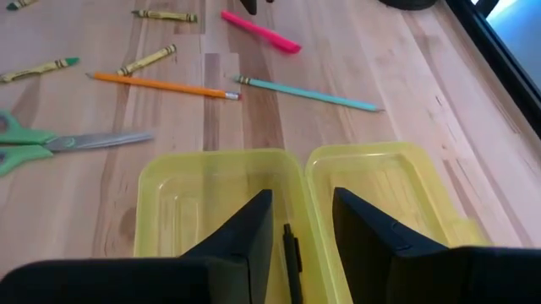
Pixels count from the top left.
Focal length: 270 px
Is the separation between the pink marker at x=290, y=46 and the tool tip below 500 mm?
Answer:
Yes.
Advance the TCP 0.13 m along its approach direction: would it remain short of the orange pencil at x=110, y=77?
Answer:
Yes.
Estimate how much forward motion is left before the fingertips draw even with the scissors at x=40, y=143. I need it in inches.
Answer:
6
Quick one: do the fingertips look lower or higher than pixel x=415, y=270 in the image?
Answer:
Higher.
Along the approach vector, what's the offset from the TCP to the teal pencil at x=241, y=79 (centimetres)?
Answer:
25
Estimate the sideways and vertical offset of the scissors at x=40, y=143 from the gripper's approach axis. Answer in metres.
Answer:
left 0.25; down 0.03
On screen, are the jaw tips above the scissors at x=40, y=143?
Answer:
No.
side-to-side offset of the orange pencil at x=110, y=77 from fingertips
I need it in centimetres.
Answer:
left 21
